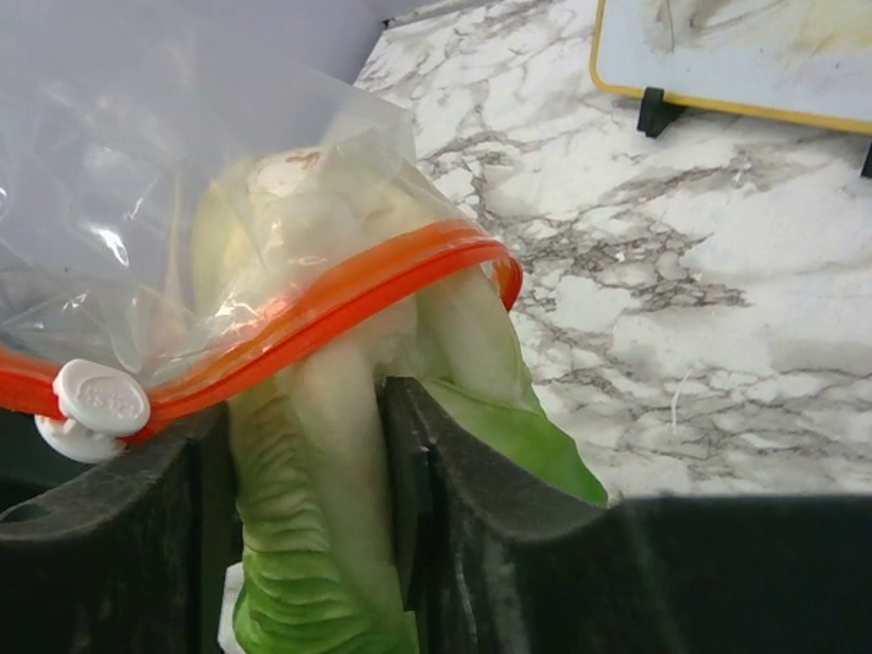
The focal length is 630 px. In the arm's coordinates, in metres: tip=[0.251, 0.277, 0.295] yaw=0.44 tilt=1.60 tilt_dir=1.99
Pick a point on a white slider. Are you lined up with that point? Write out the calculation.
White slider: at (103, 400)
Where the gripper would land if it went straight down: (315, 388)
Offset right in the picture ≈ -0.009 m
Offset up in the picture ≈ -0.022 m
Picture right, in the arm's axes = (cos(yaw), sin(yaw)) = (cos(0.44), sin(0.44)) = (0.905, 0.426)
Picture up, in the arm's axes = (-sin(yaw), cos(yaw)) = (-0.426, 0.905)
Move = offset right × picture right + offset up × picture up = -0.009 × (0.905, 0.426) + (-0.022) × (-0.426, 0.905) = (0.001, -0.024) m
Goal = tip + move = (0.251, 0.277) + (0.001, -0.024) = (0.252, 0.253) m
Distance to move = √(0.001² + (-0.024)²) = 0.024 m
Lined up (within 0.02 m)? 0.024 ≥ 0.02, so no
